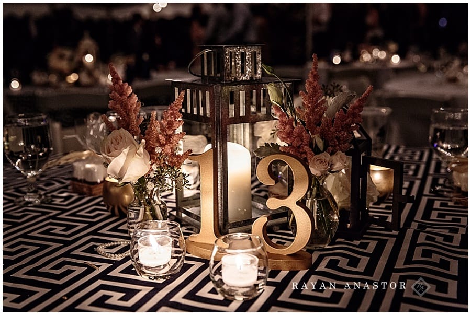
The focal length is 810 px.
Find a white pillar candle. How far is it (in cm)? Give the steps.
Position in the image: (238, 182)
Edge pixels: (236, 143), (241, 219)
Size in pixels = √((241 − 236)² + (219 − 143)²) = 76 px
Physical size ≈ 11.8 cm
Depth = focal length × physical size ÷ size in pixels = 810 × 11.8 ÷ 76 = 125.8 cm
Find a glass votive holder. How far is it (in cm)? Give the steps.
Position in the image: (239, 266)
Edge pixels: (237, 233), (240, 300)
Size in pixels = √((240 − 237)² + (300 − 233)²) = 67 px
Physical size ≈ 8.6 cm
Depth = focal length × physical size ÷ size in pixels = 810 × 8.6 ÷ 67 = 104.0 cm
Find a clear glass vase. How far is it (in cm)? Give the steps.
Position in the image: (319, 214)
Edge pixels: (318, 177), (320, 247)
Size in pixels = √((320 − 318)² + (247 − 177)²) = 70 px
Physical size ≈ 10.3 cm
Depth = focal length × physical size ÷ size in pixels = 810 × 10.3 ÷ 70 = 119.2 cm
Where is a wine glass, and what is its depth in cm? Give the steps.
Position in the image: (28, 150)
Edge pixels: (24, 114), (33, 203)
Size in pixels = √((33 − 24)² + (203 − 114)²) = 89 px
Physical size ≈ 15.7 cm
Depth = focal length × physical size ÷ size in pixels = 810 × 15.7 ÷ 89 = 142.9 cm
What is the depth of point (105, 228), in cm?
131.2
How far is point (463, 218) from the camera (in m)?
1.34
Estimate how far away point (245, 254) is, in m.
1.03
